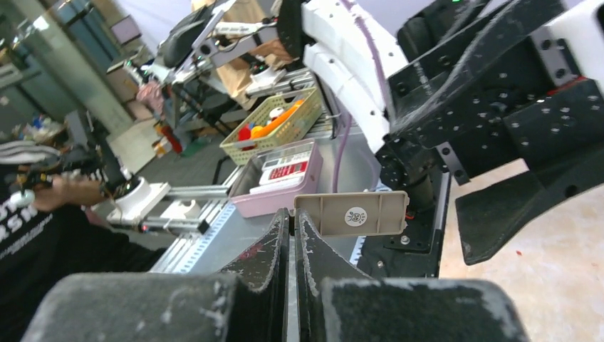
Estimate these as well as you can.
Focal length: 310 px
Prompt: depth of the point at <573, 291>
Roughly is fine.
Response: 338 millimetres.

Prompt: Guess how far the point at <379, 239> is from the lens. Roughly is fine.
Response: 498 millimetres.

Prompt: Note to self: check how much farther the point at <32, 68> is from the camera than the point at <378, 243>. Roughly is fine.
Response: 3457 millimetres.

Prompt: camera to the point at <516, 251> distance pls
Roughly is fine.
Response: 398 millimetres.

